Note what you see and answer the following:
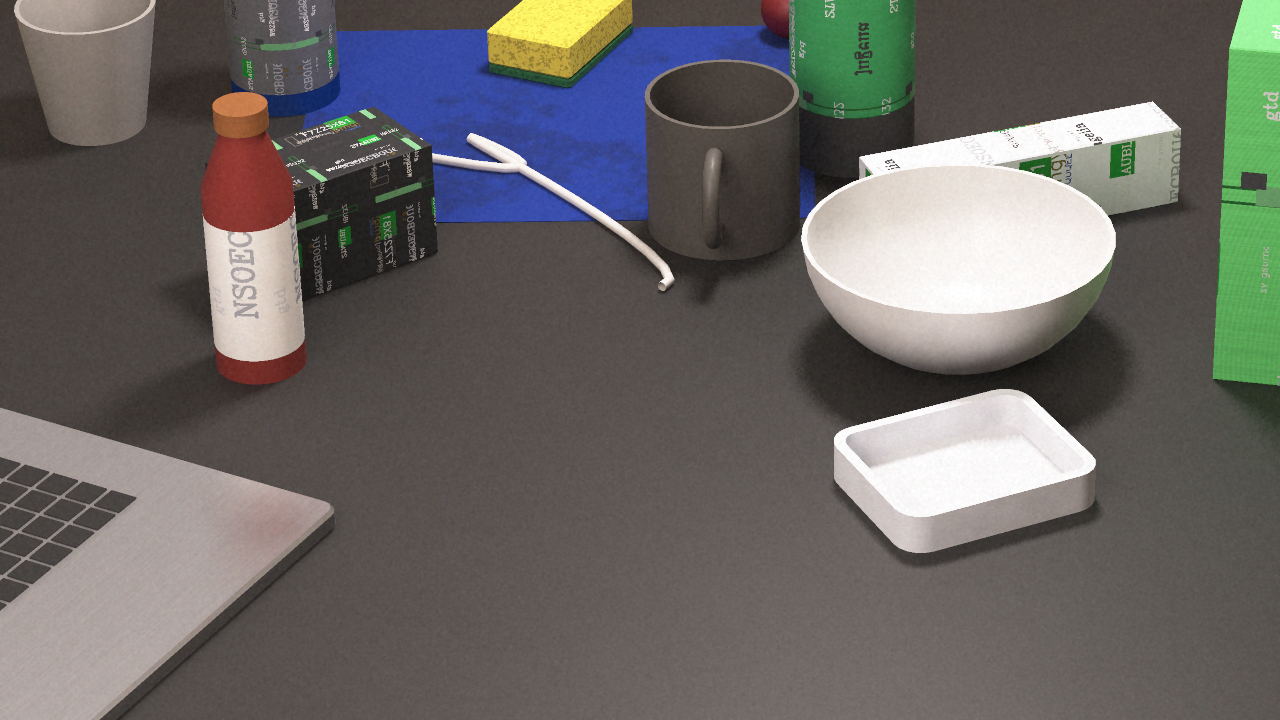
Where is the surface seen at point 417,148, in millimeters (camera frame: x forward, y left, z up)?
(2398, 129, 122)

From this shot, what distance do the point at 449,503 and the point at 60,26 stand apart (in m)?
0.55

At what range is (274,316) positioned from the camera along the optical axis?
7.529 feet

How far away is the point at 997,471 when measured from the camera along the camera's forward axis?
220.8cm

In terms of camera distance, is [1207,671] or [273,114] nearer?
[1207,671]

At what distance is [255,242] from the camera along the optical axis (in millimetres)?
2268

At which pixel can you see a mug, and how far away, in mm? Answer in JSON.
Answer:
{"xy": [723, 159], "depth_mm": 2388}

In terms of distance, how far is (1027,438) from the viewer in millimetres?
2236

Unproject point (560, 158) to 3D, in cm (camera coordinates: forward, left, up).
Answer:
(253.9, 4.9, 12.4)

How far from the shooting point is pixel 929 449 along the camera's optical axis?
2229mm

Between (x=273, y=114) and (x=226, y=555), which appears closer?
(x=226, y=555)

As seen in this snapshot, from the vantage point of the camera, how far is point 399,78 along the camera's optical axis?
264.0 centimetres

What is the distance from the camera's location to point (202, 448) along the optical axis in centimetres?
225.6

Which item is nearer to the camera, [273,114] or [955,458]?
[955,458]

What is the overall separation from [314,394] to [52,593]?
244mm

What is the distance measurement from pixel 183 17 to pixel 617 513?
68.5 cm

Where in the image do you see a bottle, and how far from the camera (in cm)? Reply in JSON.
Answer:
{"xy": [251, 247], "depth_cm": 227.0}

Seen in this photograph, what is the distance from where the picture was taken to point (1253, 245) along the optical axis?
7.357 feet

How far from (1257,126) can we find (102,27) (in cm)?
78.0
